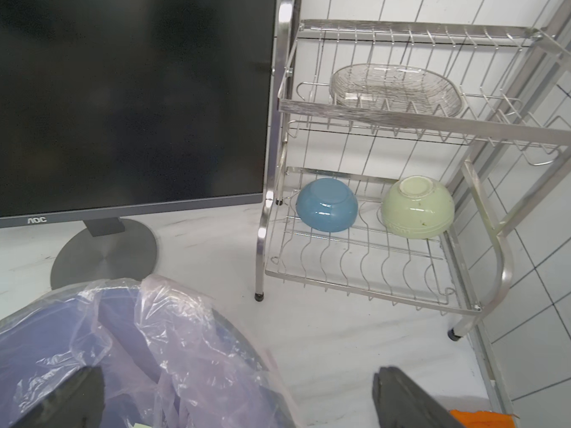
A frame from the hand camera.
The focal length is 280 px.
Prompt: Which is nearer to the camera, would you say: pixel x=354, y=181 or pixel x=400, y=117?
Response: pixel x=400, y=117

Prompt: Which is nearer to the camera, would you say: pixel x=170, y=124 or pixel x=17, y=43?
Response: pixel x=17, y=43

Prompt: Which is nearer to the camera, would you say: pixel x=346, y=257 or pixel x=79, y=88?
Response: pixel x=79, y=88

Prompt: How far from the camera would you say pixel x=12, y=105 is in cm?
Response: 23.3 cm

